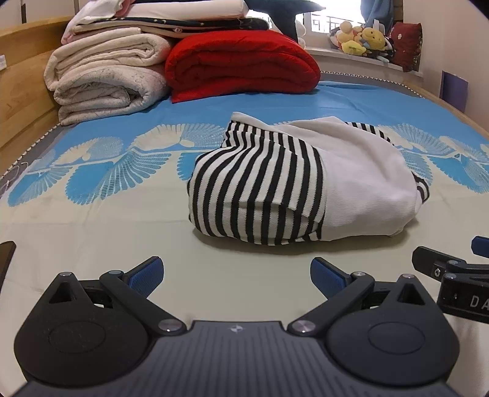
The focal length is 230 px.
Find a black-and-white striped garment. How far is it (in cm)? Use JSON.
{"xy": [257, 189], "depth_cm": 25.2}
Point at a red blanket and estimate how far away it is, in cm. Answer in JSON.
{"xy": [213, 63], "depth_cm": 70.6}
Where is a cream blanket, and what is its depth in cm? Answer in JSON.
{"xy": [101, 91], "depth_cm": 72.4}
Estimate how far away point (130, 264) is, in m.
0.271
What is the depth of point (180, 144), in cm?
51.6
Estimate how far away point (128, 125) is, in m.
0.667
